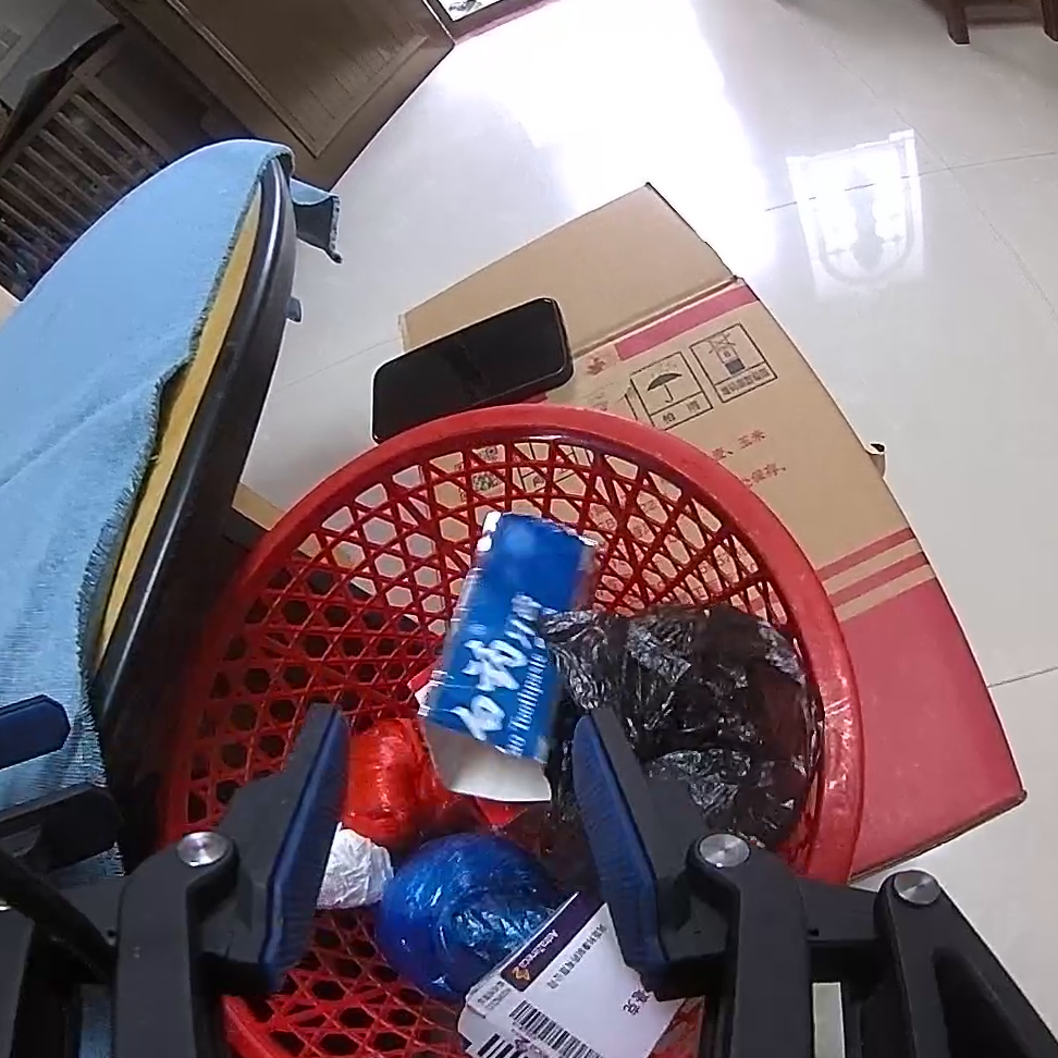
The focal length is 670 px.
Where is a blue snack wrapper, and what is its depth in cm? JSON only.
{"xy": [494, 684], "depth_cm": 21.5}
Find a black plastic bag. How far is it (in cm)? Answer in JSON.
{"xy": [712, 693], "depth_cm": 16.5}
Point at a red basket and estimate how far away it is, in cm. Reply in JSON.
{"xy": [343, 601], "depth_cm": 28.0}
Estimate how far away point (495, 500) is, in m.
0.26
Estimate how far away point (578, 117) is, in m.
1.35
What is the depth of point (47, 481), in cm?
31.6
